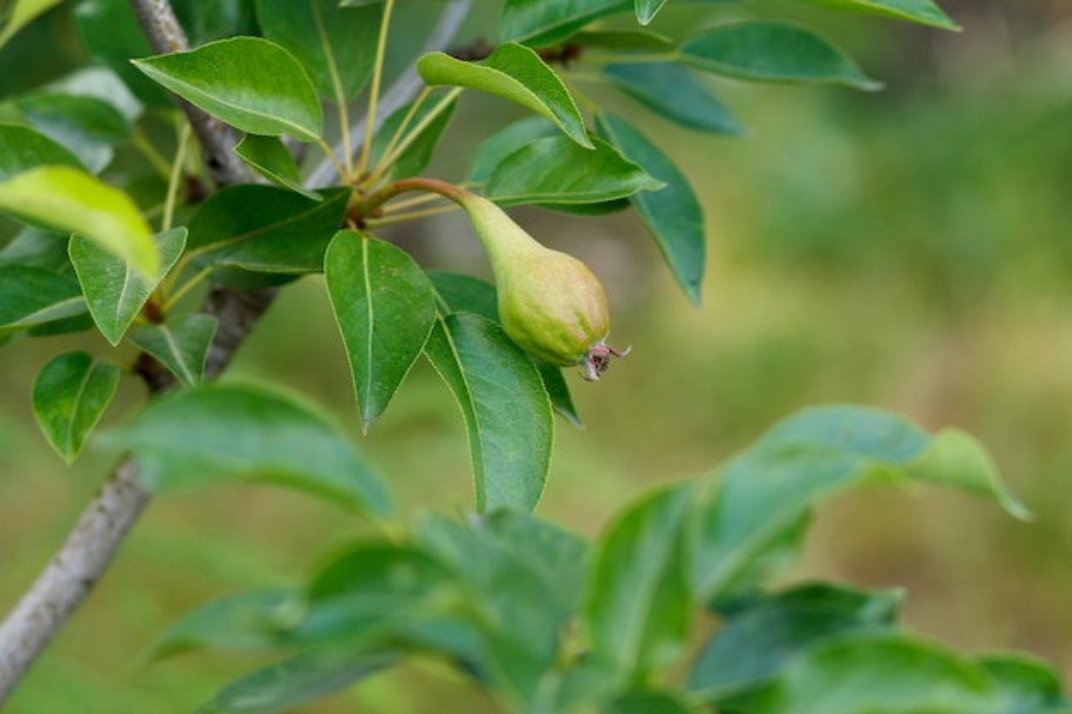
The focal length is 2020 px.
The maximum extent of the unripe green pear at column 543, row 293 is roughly 4.0cm.
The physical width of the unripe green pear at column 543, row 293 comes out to 1.8cm.
